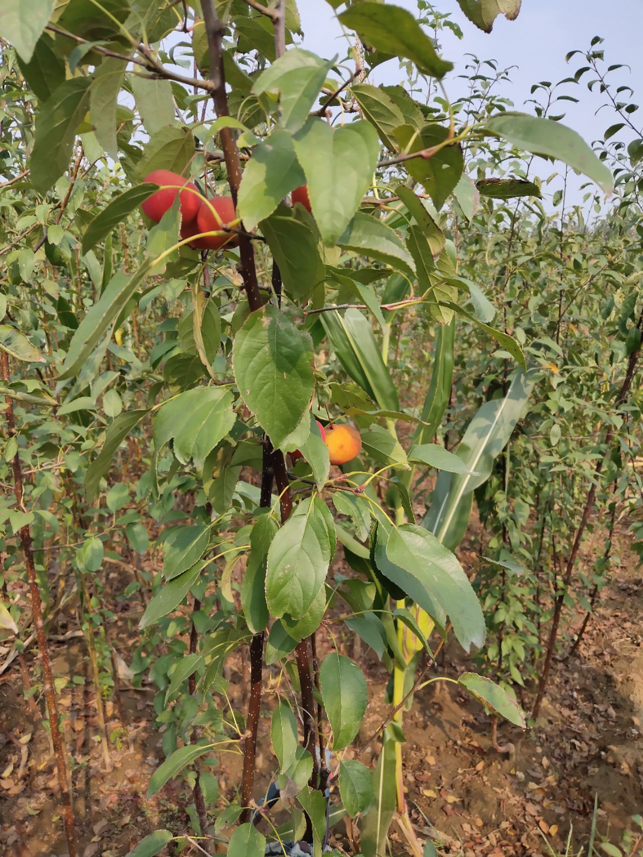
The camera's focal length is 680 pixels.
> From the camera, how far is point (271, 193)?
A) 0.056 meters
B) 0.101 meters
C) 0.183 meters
C)
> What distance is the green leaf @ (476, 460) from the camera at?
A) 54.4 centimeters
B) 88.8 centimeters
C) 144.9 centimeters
A)
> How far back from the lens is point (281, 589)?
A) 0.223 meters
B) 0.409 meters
A)
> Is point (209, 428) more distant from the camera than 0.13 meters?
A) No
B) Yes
B)
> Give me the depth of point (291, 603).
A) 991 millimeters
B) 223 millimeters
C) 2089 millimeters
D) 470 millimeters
B)
